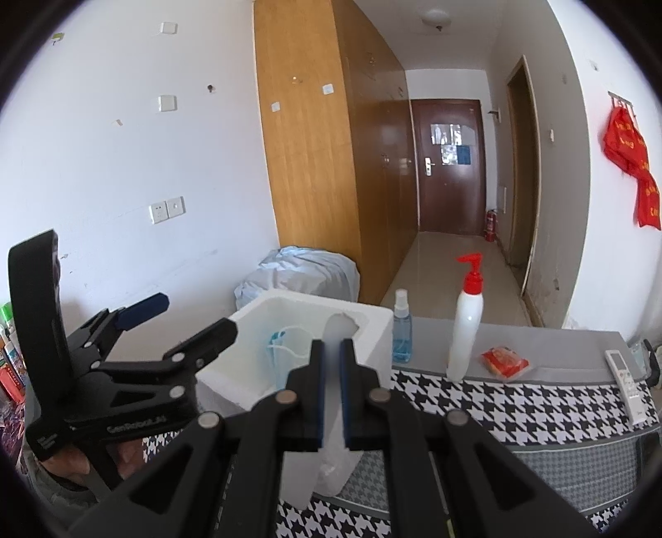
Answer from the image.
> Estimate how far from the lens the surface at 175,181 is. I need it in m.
The depth is 0.933 meters.
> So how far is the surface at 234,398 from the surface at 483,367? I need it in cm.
About 37.9 centimeters, straight-line.
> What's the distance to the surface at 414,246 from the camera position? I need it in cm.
I'd say 308.3 centimeters.
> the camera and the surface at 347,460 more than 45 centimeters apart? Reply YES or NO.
NO
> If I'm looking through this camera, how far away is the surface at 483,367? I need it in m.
Depth: 0.351 meters.
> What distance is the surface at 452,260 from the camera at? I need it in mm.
2572 millimeters from the camera.
